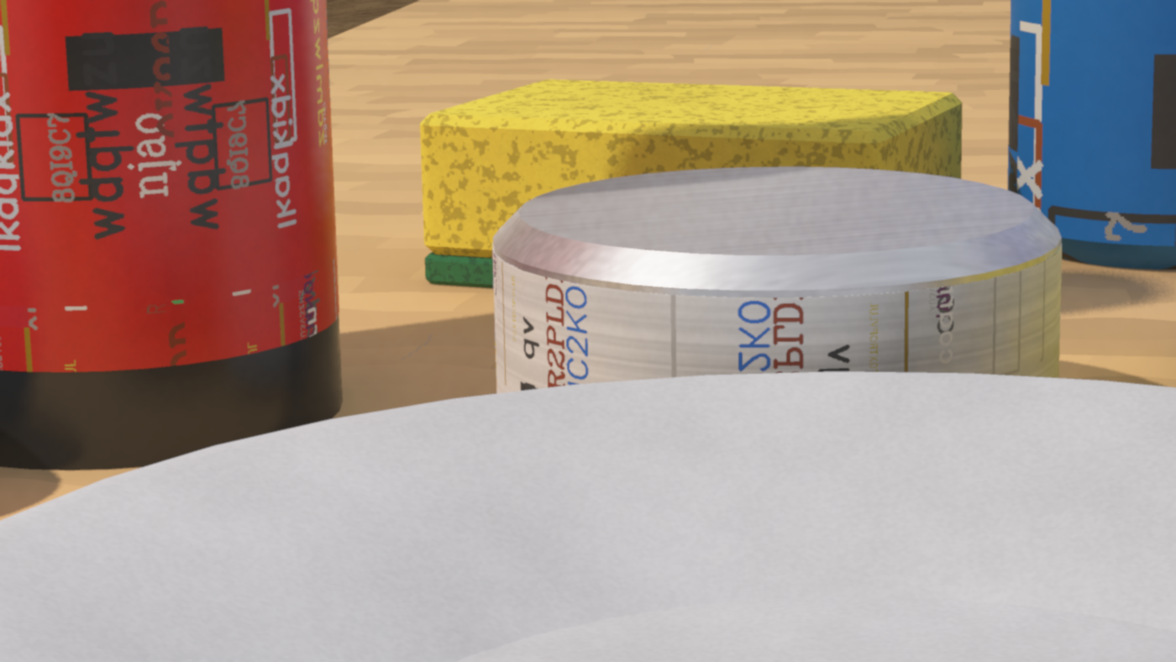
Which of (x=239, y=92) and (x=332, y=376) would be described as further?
(x=332, y=376)

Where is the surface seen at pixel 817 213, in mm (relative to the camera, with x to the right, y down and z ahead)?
(34, -17, 367)

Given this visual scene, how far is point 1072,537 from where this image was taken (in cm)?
29.7

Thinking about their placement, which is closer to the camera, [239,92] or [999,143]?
[239,92]

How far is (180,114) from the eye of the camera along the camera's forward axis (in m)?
0.360

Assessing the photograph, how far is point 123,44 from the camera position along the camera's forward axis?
355mm

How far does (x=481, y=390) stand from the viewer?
1.347ft

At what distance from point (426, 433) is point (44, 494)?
74 millimetres

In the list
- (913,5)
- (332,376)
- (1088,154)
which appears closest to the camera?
(332,376)

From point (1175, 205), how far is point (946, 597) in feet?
0.712

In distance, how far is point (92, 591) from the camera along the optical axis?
0.262 metres

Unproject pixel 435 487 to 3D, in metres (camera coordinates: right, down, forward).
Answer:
(-0.019, 0.019, 0.302)

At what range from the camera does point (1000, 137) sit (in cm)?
67.7

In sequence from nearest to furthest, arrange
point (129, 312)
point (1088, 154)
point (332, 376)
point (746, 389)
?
1. point (746, 389)
2. point (129, 312)
3. point (332, 376)
4. point (1088, 154)

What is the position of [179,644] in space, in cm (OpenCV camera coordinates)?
(-4.3, 3.3, 25.9)

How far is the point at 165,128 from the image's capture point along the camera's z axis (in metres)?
0.359

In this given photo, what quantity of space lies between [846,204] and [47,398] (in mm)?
122

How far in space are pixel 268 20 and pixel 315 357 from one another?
5.4 centimetres

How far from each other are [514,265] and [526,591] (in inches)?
3.16

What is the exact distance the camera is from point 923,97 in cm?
49.9

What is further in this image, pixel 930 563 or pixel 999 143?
pixel 999 143

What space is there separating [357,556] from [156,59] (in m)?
0.102

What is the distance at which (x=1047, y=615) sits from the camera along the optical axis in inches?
11.20
